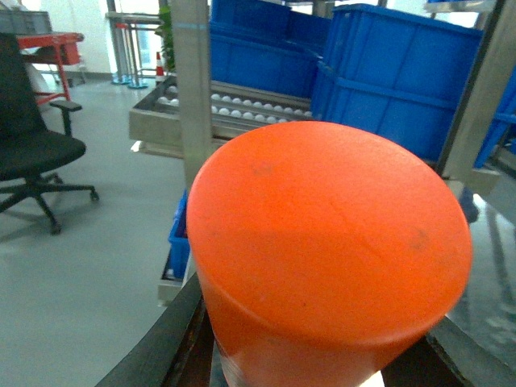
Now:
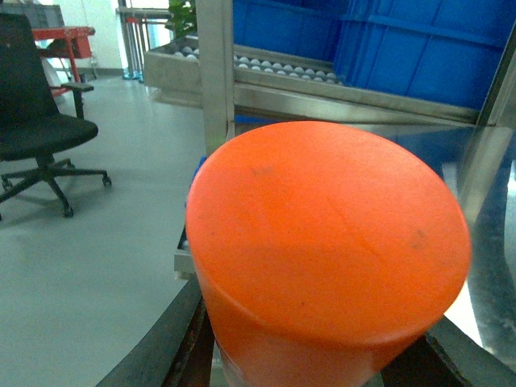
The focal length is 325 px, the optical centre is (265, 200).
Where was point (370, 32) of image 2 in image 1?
[338, 93]
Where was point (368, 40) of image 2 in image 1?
[337, 99]
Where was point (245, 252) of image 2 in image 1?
moved
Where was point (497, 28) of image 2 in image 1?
[449, 93]
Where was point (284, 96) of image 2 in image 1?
hidden
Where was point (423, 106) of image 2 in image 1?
hidden
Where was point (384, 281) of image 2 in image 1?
on the gripper
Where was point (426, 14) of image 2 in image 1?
[388, 79]
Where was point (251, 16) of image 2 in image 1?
[234, 56]
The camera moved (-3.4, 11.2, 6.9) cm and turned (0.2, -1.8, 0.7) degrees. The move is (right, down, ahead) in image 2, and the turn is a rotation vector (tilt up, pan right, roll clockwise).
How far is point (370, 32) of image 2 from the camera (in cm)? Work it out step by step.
In image 1: (338, 93)
Lens distortion: small
Without the rotation = (338, 93) rotated by (-0.2, 1.8, -0.7) degrees = (347, 93)
Parallax in y = 93 - 32 = 61 px
Pixels from centre = 93 - 200 = -107 px
Depth = (focal length * move down - pixels from centre * move ahead) / parallax = (325 * 11.2 - (-107) * 6.9) / 61 = (3640 - (-738.3)) / 61 = 4378.3 / 61 = 71.8 cm
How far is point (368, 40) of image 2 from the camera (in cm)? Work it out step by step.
In image 1: (337, 99)
Lens distortion: small
Without the rotation = (337, 99) rotated by (-0.2, 1.8, -0.7) degrees = (346, 99)
Parallax in y = 99 - 40 = 59 px
Pixels from centre = 99 - 200 = -101 px
Depth = (focal length * move down - pixels from centre * move ahead) / parallax = (325 * 11.2 - (-101) * 6.9) / 59 = (3640 - (-696.9)) / 59 = 4336.9 / 59 = 73.5 cm
